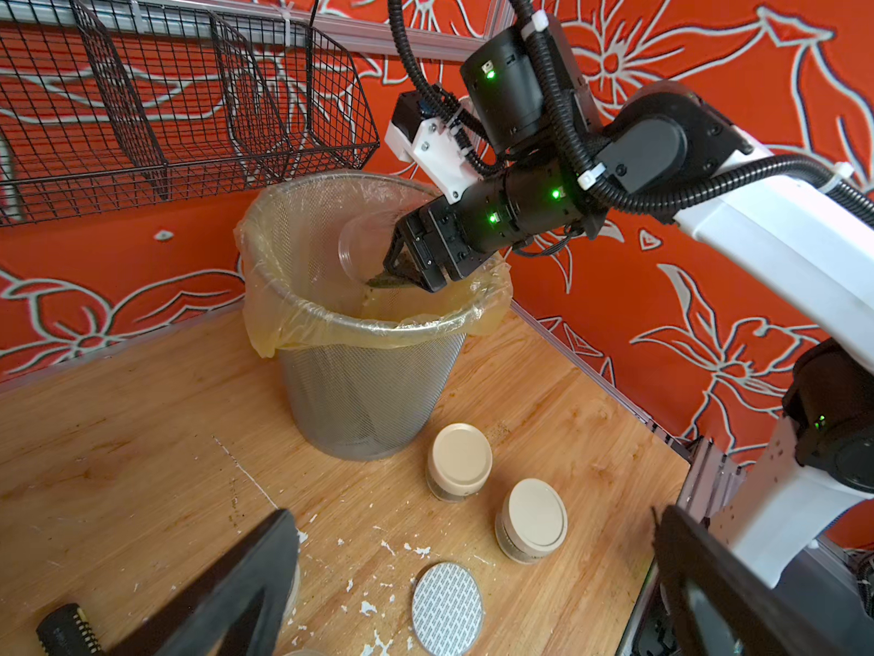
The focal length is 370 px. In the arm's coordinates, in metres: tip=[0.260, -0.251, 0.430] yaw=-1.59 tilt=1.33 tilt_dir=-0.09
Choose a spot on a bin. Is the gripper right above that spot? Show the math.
Bin: pixel (340, 391)
Where the gripper would land: below the image
Gap right in the image ≈ -0.079 m
Gap up in the image ≈ 0.214 m
Image right, in the arm's axes = (cos(yaw), sin(yaw)) = (cos(-1.59), sin(-1.59)) = (-0.019, -1.000)
Image up, in the arm's axes = (-sin(yaw), cos(yaw)) = (1.000, -0.019)
Move = gap right × image right + gap up × image up = -0.079 × (-0.019, -1.000) + 0.214 × (1.000, -0.019) = (0.216, 0.075) m
New position = tip + move = (0.260, -0.251) + (0.216, 0.075) = (0.476, -0.176) m
Length of the move = √(0.216² + 0.075²) = 0.229 m
Lined up (within 0.02 m)? 0.229 ≥ 0.02, so no
